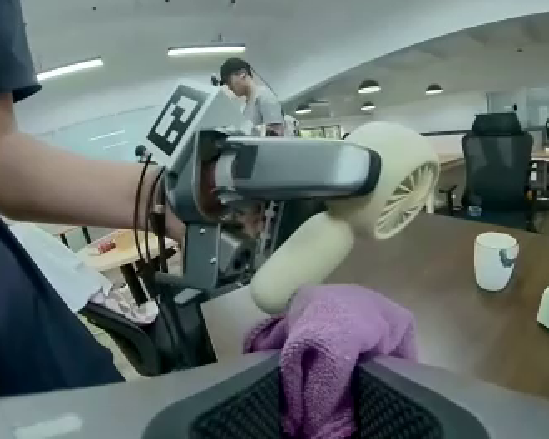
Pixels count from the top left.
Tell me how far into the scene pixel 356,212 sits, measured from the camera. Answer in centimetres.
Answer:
I'd estimate 12.6 centimetres.
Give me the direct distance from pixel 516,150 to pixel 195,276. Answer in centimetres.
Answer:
It comes to 206.4 centimetres.
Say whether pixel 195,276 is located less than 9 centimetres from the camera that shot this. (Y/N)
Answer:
N
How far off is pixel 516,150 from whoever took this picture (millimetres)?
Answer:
Looks like 1219 millimetres.
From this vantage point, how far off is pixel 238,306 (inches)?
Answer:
Pixel 238,306 sits about 21.4 inches away.
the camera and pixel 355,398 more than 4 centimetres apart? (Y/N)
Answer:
Y
